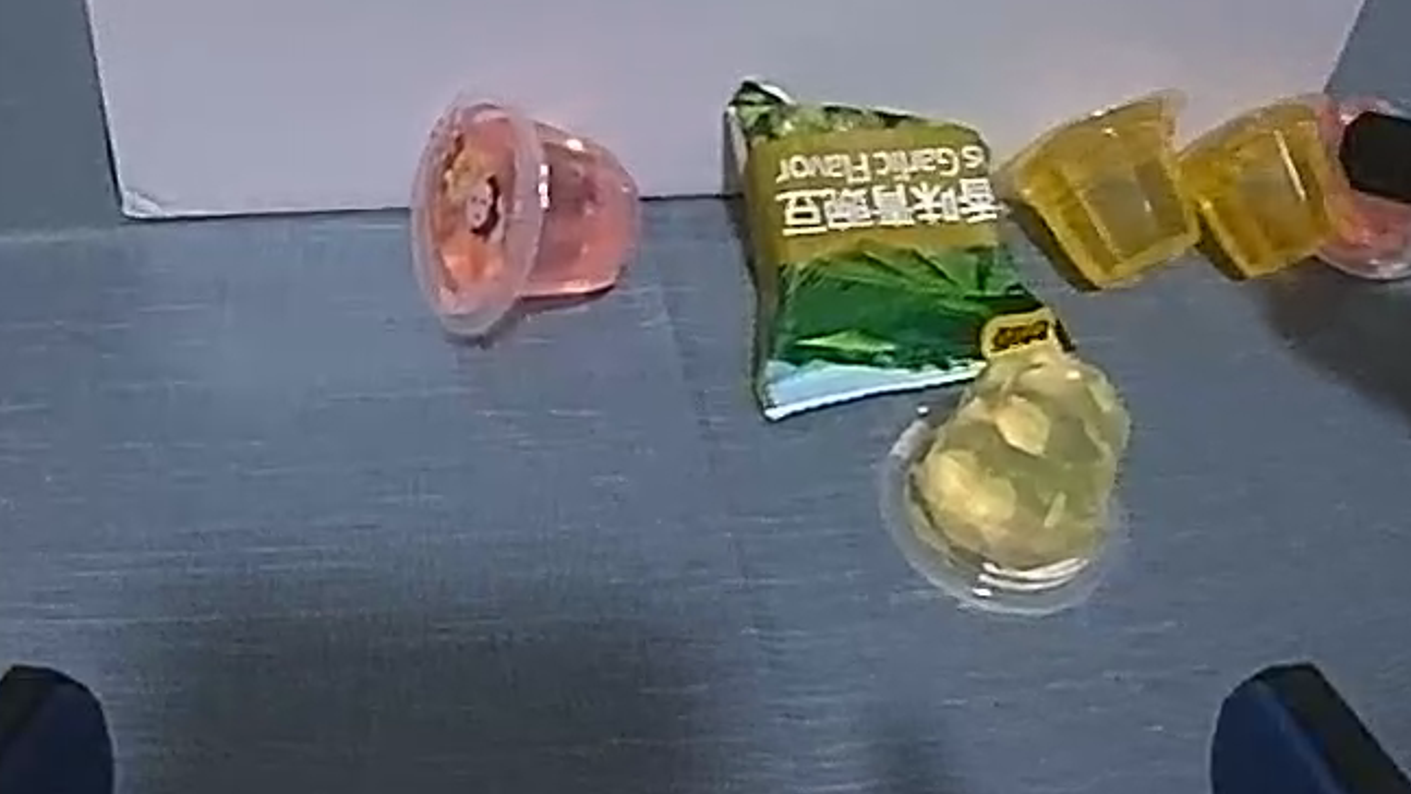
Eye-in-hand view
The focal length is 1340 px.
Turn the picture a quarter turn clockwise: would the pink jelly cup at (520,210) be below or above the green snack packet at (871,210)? above
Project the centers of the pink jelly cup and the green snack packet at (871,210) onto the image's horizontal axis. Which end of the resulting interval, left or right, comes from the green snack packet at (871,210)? right
